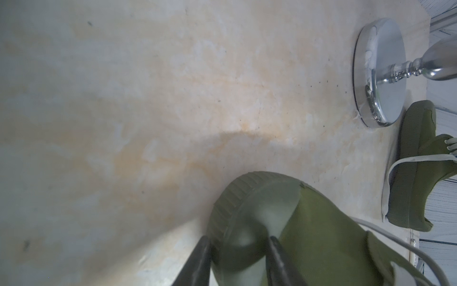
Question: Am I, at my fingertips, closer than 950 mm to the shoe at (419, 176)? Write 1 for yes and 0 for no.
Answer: 1

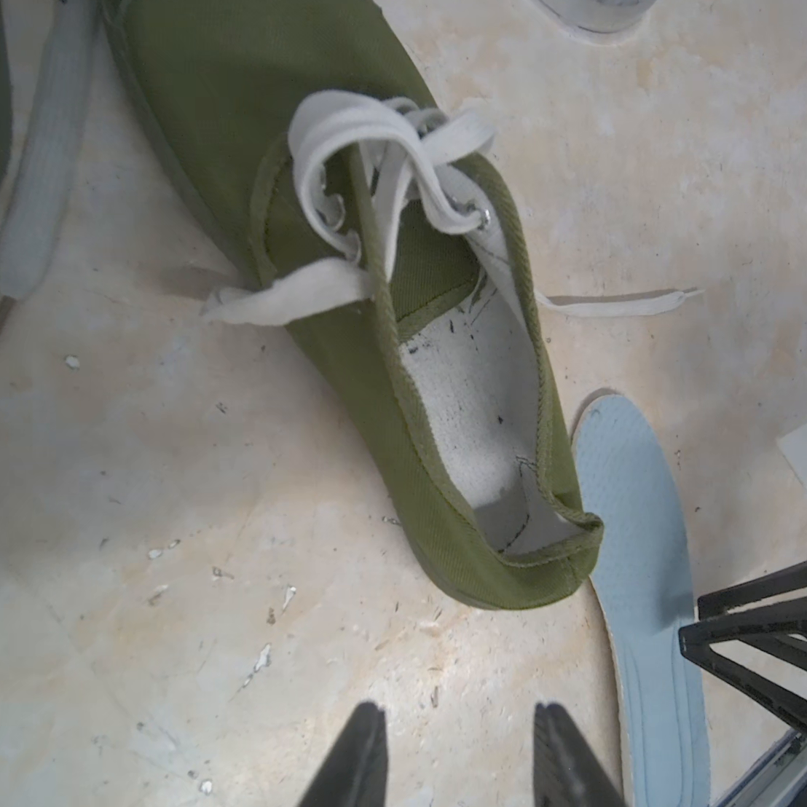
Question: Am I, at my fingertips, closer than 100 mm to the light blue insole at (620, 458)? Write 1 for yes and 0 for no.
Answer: 0

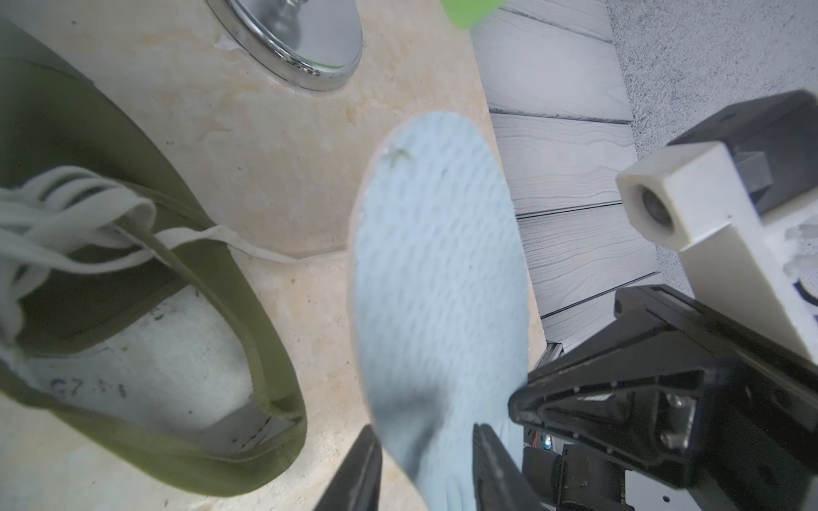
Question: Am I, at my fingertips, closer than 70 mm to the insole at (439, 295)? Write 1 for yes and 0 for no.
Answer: 1

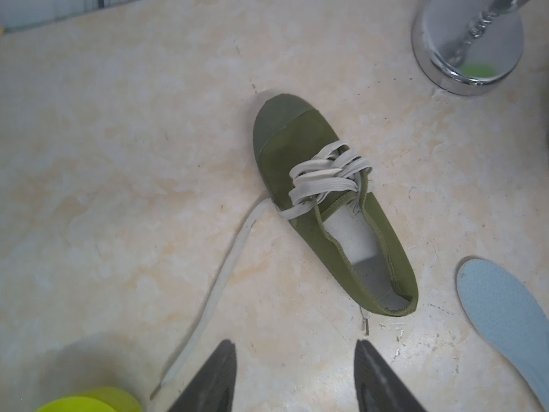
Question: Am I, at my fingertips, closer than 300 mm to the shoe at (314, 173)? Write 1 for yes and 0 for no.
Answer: 1

